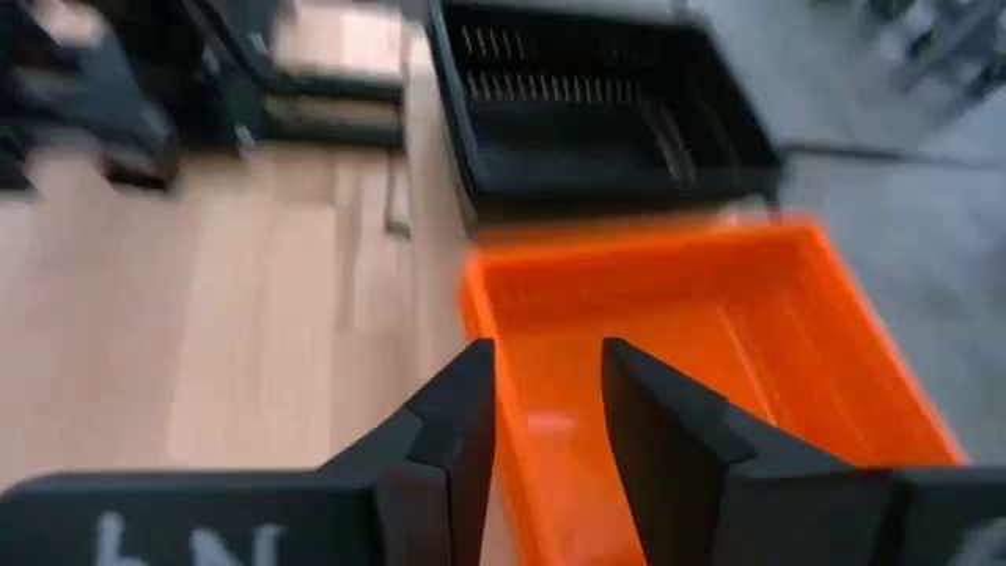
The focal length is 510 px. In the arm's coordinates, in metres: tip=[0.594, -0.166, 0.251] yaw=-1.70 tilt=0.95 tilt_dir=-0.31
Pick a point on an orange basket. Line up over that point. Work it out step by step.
Orange basket: pixel (676, 329)
Going straight down, the gripper lands at: (420, 523)
Gap right in the picture ~ 0.113 m
Gap up in the picture ~ 0.081 m
Picture right, in the arm's axes = (cos(yaw), sin(yaw)) = (cos(-1.70), sin(-1.70)) = (-0.129, -0.992)
Picture up, in the arm's axes = (-sin(yaw), cos(yaw)) = (0.992, -0.129)
Move = gap right * picture right + gap up * picture up = 0.113 * (-0.129, -0.992) + 0.081 * (0.992, -0.129) = (0.066, -0.123) m
New position = tip + move = (0.594, -0.166) + (0.066, -0.123) = (0.660, -0.289) m
Length of the move = sqrt(0.066**2 + (-0.123)**2) = 0.140 m
Already lined up (within 0.02 m)? 0.140 >= 0.02, so no
